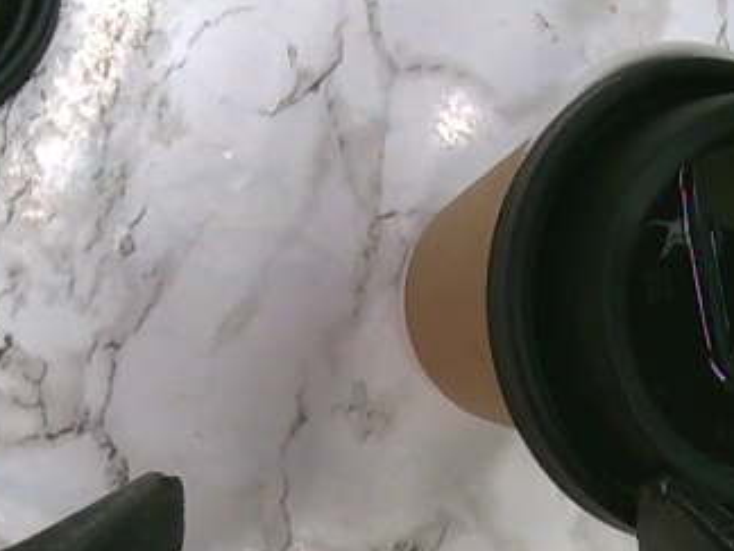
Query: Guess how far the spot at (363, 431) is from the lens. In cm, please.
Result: approximately 23.8 cm
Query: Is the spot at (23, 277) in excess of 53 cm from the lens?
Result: no
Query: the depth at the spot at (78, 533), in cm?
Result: approximately 11.5 cm
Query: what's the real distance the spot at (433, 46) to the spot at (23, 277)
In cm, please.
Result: approximately 12.5 cm
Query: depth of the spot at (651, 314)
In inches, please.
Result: approximately 5.6 in
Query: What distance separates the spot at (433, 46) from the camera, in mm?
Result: approximately 258 mm
